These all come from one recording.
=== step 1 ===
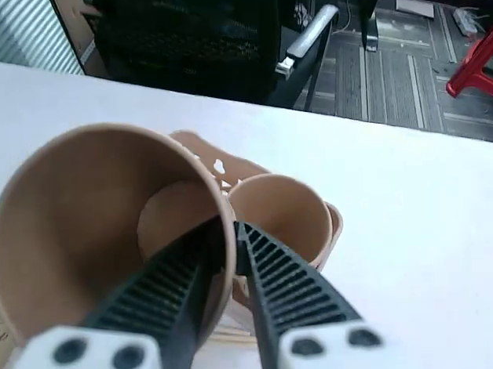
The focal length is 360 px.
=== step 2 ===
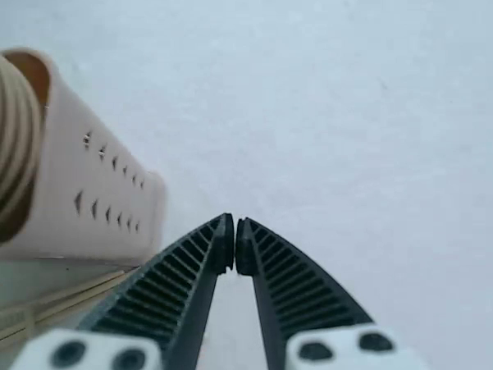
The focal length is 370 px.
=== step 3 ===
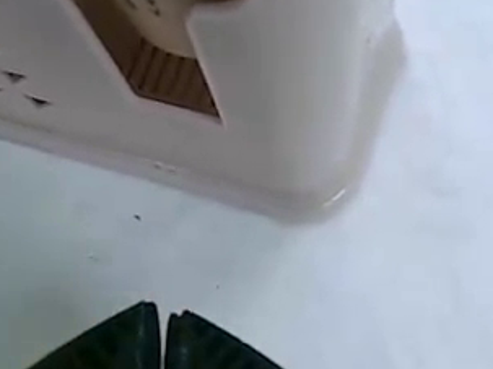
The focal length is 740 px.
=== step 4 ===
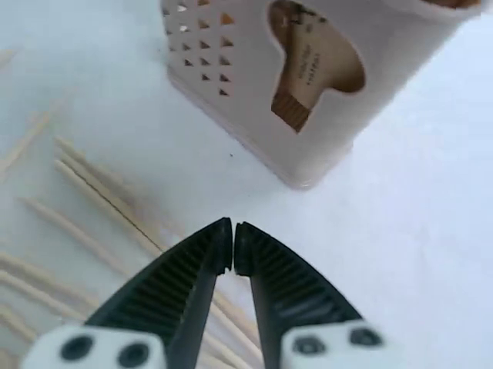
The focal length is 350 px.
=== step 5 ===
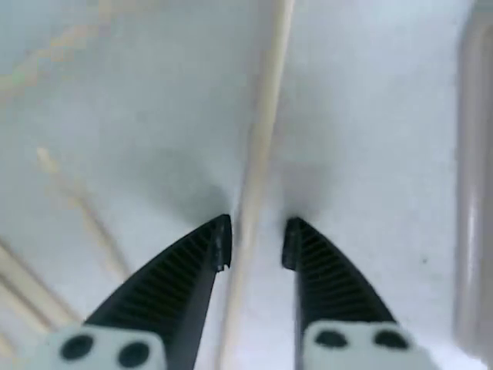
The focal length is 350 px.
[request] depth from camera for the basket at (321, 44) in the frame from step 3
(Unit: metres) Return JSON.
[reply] {"result_m": 0.13}
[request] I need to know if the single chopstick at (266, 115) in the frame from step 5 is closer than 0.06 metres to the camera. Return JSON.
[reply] {"result": false}
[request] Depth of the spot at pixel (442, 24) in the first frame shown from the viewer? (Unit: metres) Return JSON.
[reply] {"result_m": 1.85}
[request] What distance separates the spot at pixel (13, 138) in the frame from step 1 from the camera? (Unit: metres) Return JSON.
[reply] {"result_m": 0.48}
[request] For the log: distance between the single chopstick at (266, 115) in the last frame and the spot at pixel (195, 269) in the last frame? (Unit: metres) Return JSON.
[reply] {"result_m": 0.05}
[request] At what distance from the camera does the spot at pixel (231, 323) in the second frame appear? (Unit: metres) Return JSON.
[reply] {"result_m": 0.26}
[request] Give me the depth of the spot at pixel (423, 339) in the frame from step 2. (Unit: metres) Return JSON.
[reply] {"result_m": 0.26}
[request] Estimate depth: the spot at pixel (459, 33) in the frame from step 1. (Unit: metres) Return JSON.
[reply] {"result_m": 1.81}
